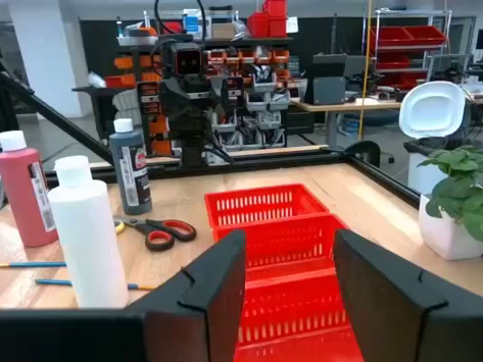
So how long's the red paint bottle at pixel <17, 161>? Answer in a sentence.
It's 16.1 cm long.
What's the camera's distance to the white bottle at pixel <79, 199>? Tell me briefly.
Estimated at 28.8 cm.
